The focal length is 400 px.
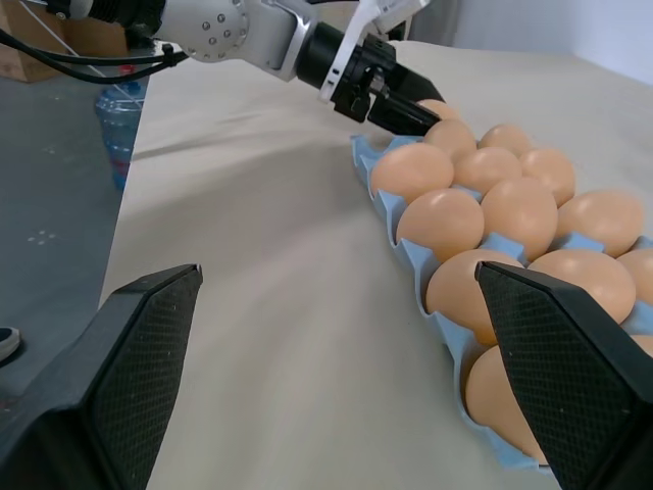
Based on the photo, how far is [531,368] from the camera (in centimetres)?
7.9

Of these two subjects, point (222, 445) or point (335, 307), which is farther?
point (335, 307)

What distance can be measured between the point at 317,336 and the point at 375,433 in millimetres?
53

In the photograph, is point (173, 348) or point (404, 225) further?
point (404, 225)

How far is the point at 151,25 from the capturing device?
0.266 metres

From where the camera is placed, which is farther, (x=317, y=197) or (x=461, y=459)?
(x=317, y=197)

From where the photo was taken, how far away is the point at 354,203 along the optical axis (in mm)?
290

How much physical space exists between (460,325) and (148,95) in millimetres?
377

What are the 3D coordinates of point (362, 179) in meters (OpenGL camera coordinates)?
(0.031, 0.048, -0.298)

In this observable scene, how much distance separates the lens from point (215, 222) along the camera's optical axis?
258mm

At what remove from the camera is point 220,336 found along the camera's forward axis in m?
0.190

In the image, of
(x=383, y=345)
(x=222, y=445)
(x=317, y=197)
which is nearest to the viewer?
(x=222, y=445)

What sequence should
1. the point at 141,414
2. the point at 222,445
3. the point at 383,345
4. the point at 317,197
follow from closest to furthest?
the point at 141,414 → the point at 222,445 → the point at 383,345 → the point at 317,197

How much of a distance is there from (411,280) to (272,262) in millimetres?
81

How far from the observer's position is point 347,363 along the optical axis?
0.604 feet

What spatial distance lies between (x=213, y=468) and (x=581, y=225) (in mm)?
228

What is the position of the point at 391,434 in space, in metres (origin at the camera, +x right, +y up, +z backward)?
(0.028, -0.075, -0.159)

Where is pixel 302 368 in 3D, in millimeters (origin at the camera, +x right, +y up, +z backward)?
(-8, -55, -181)

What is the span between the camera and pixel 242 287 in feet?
0.709

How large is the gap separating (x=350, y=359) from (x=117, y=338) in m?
0.136

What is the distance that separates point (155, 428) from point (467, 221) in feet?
0.584

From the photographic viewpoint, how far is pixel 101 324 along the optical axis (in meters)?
0.068

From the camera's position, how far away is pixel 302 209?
27.8cm
